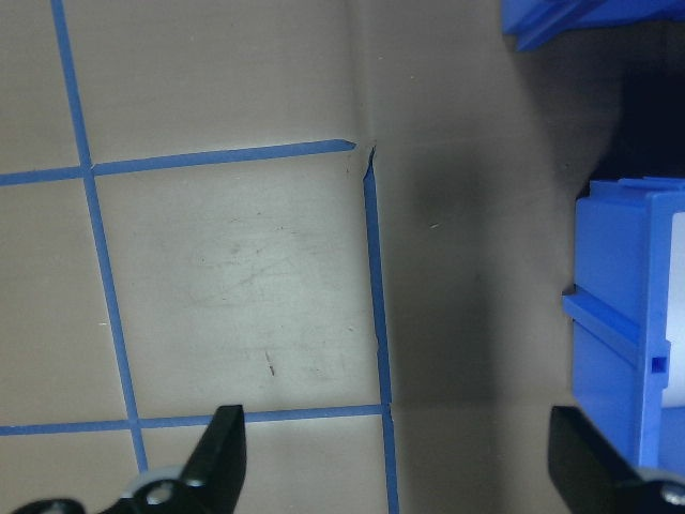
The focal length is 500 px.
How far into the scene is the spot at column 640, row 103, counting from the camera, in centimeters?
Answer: 39.0 cm
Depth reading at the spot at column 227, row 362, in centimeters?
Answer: 45.2 cm
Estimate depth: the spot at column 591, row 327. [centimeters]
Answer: 37.5 cm
